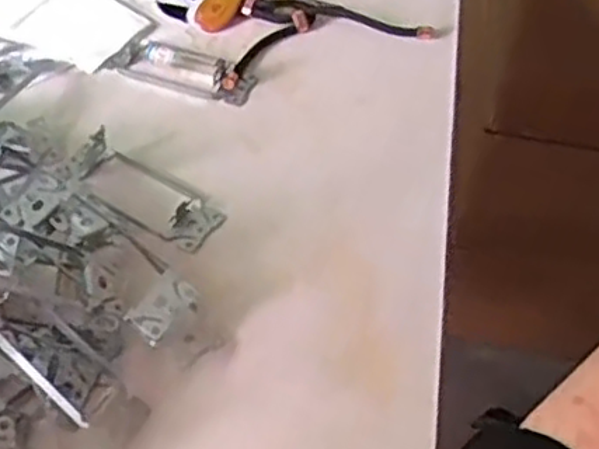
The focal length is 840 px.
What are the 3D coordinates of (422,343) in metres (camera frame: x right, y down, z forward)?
(0.060, 0.058, 0.425)

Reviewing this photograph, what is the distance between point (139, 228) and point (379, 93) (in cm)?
18.9

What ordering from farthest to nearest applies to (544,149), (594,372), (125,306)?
(544,149) → (125,306) → (594,372)

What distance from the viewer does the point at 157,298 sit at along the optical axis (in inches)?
16.17

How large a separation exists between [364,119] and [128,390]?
9.23 inches

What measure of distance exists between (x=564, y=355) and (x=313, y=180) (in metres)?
0.831

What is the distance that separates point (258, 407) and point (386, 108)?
22.6 cm

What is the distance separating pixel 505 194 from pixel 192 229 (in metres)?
0.636

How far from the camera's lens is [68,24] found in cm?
57.4

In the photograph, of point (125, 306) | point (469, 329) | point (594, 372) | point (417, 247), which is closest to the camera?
point (594, 372)

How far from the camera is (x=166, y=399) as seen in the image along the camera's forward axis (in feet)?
1.310

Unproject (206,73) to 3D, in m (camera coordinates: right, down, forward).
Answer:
(-0.061, -0.099, 0.540)

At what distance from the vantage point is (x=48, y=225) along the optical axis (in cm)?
42.1

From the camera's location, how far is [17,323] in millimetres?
395

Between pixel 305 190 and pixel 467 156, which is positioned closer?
pixel 305 190

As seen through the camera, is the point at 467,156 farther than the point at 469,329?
No

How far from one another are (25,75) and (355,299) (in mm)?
267

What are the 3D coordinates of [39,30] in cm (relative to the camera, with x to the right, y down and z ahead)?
(-18.2, -13.6, 56.8)

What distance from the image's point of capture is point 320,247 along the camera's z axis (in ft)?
1.535

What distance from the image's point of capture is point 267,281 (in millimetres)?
450

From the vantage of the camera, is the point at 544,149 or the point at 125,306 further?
the point at 544,149

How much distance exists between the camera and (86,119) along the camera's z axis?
517mm

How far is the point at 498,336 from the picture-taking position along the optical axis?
4.019 feet
